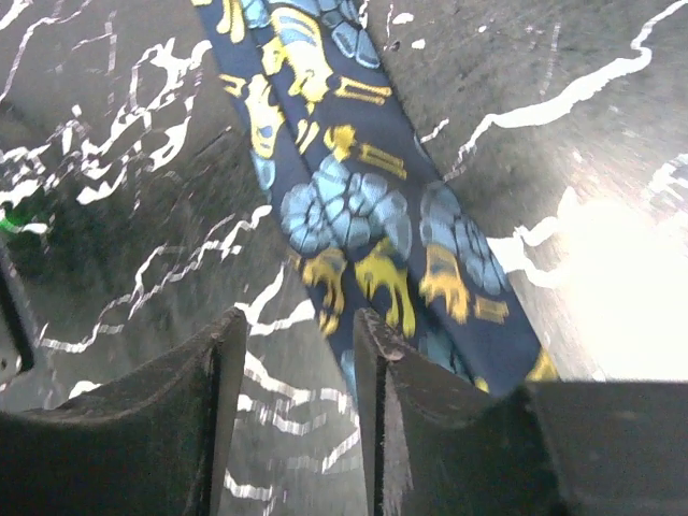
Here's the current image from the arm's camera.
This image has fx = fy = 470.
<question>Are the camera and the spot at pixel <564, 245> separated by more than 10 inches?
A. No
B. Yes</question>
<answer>A. No</answer>
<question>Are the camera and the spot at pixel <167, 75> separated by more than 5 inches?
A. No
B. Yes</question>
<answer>B. Yes</answer>
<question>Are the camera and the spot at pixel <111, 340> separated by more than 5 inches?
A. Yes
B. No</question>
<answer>A. Yes</answer>
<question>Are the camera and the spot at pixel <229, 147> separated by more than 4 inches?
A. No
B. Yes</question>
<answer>B. Yes</answer>
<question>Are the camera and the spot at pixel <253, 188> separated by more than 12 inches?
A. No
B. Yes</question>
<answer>A. No</answer>
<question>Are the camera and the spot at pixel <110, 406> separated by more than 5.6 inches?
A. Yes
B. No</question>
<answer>B. No</answer>
